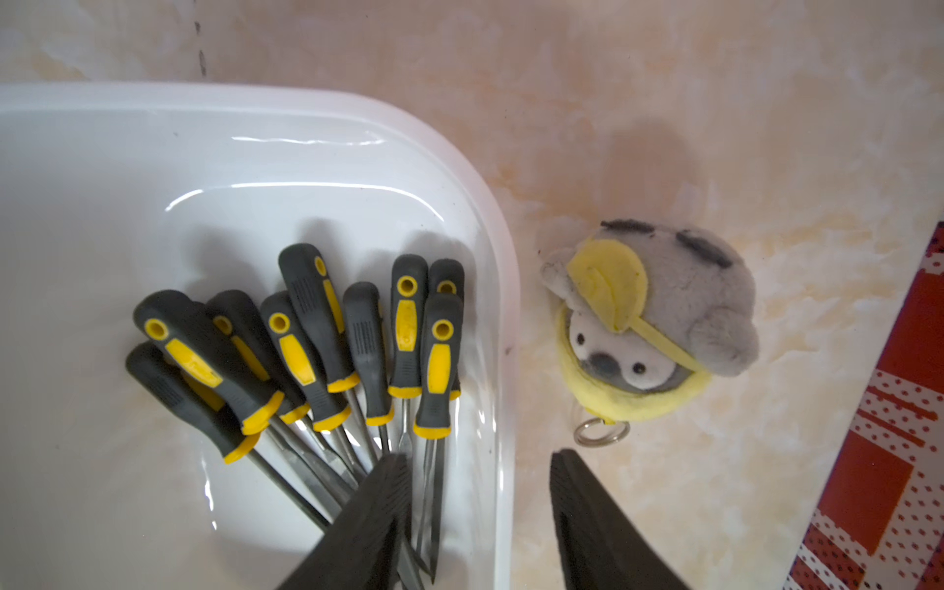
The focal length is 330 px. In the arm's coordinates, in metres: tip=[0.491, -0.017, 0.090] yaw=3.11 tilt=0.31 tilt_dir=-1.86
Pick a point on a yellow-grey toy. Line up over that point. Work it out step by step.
Yellow-grey toy: at (654, 287)
Going straight down, the gripper lands at: (464, 379)
Offset right in the picture ≈ 0.060 m
Offset up in the picture ≈ 0.049 m
Picture right, in the arm's axes = (cos(yaw), sin(yaw)) = (cos(3.11), sin(3.11)) = (-1.000, 0.032)
Picture up, in the arm's axes = (-sin(yaw), cos(yaw)) = (-0.032, -1.000)
Move = offset right × picture right + offset up × picture up = 0.060 × (-1.000, 0.032) + 0.049 × (-0.032, -1.000) = (-0.062, -0.047) m
Goal = tip + move = (0.491, -0.017) + (-0.062, -0.047) = (0.429, -0.064) m
Length of the move = √((-0.062)² + (-0.047)²) = 0.078 m
Lined up before moving (within 0.02 m)? 0.078 ≥ 0.02, so no
